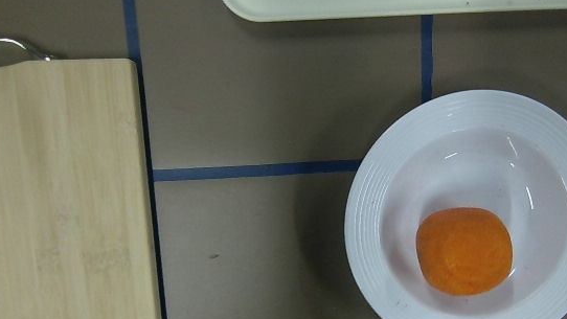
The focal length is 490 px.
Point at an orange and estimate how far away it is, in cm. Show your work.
Location: (465, 248)
Opposite edges: (417, 251), (512, 251)
Apparent span = 512 - 417 = 95 px
Physical span ~ 7.2 cm
Distance = focal length * physical span / apparent span = 490 * 7.2 / 95 = 37.1 cm
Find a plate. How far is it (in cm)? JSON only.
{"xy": [493, 150], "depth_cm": 41.0}
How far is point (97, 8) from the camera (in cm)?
38.6
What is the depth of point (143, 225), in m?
0.407
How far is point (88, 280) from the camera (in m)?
0.411
